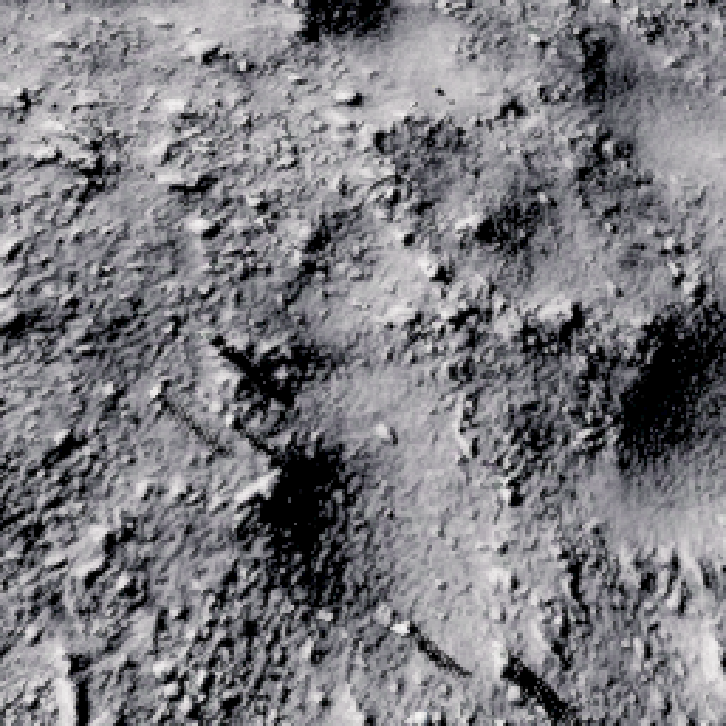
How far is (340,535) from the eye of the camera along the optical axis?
2116 mm

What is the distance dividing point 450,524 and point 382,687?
46 cm

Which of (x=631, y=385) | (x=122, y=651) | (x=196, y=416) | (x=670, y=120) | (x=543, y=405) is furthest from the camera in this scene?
(x=670, y=120)

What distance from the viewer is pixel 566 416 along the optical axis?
2610mm

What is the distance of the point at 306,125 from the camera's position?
3061mm

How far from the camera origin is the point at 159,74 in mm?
2971

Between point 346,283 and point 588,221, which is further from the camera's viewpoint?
point 588,221

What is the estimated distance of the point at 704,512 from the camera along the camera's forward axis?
8.39 ft

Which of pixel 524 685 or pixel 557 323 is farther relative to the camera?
pixel 557 323

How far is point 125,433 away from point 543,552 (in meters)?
1.07

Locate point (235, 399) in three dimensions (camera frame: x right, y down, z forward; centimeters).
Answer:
(-33, 9, 225)

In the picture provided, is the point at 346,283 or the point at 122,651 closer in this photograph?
the point at 122,651

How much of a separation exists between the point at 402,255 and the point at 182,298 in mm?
747

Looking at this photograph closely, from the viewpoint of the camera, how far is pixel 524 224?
3.12m

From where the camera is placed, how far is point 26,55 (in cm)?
281

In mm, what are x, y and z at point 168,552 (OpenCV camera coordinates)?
(-428, 411, 1943)

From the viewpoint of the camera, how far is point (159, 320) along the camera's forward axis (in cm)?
233

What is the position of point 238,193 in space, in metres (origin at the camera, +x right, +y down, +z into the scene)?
(-0.39, -0.52, 2.74)

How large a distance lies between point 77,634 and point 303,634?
1.55 ft

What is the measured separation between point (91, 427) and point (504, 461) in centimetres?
107

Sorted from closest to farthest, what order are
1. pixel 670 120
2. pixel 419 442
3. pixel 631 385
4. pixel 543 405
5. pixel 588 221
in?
pixel 419 442 → pixel 543 405 → pixel 631 385 → pixel 588 221 → pixel 670 120

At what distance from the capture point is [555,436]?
255 cm

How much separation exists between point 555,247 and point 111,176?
4.84ft
